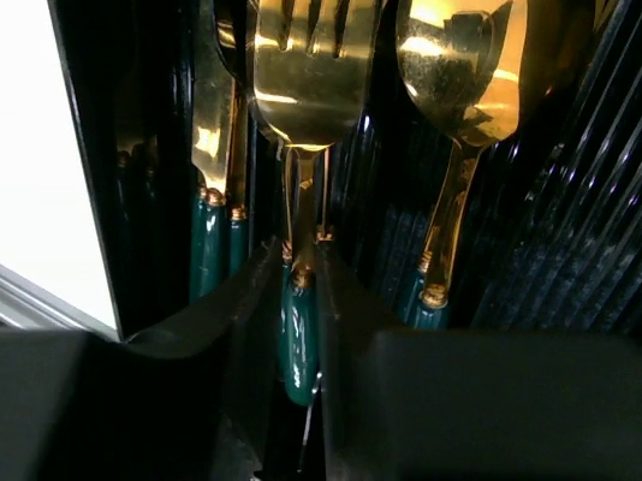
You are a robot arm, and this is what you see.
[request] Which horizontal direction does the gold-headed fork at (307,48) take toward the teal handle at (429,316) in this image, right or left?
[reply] right
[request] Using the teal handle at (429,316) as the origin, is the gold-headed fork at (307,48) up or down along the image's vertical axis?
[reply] up
